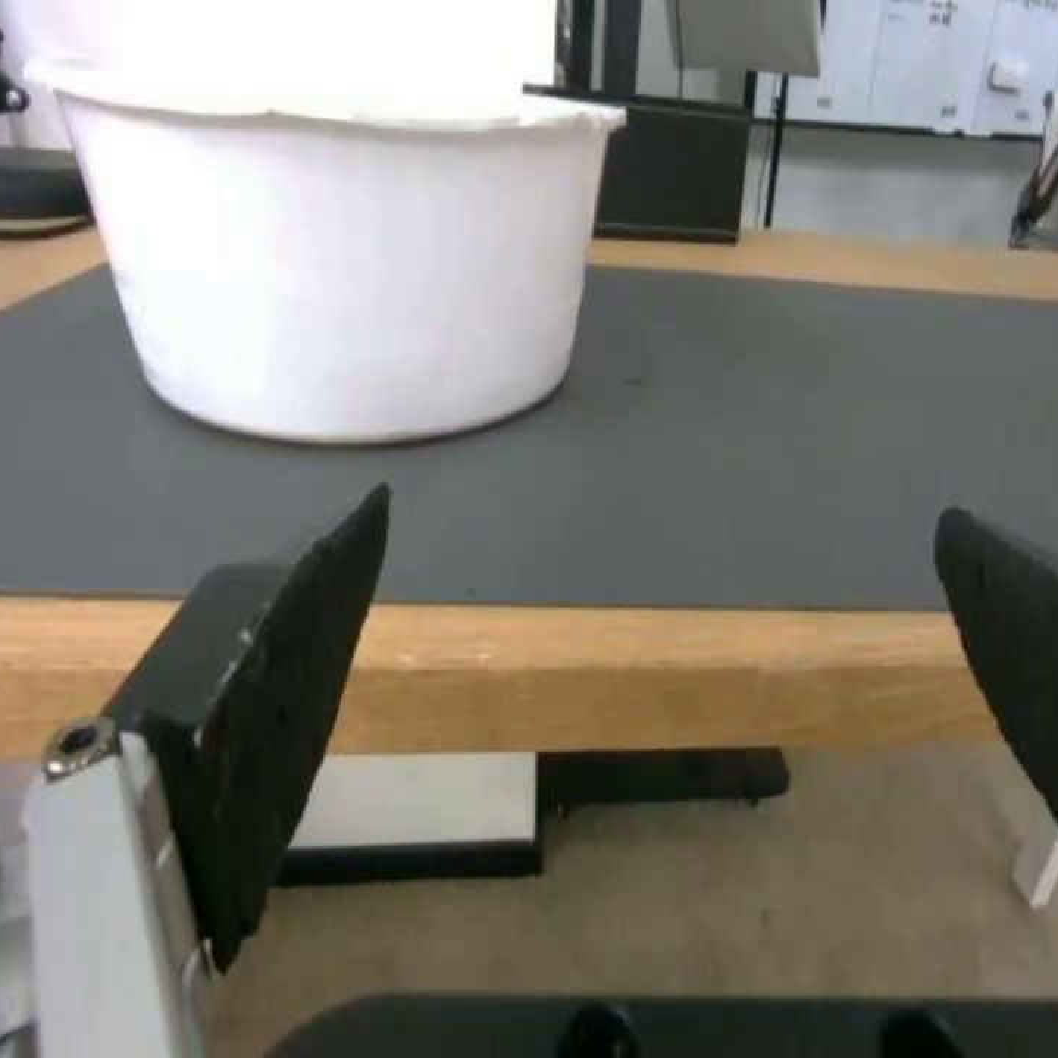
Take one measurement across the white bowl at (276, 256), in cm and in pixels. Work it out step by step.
Real size ≈ 18.3 cm
Opposite edges: (104, 243), (582, 280)
Size in pixels = sqrt((582 - 104)^2 + (280 - 243)^2) = 479 px
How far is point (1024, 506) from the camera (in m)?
0.294
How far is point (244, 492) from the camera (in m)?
0.251
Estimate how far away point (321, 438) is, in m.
0.274
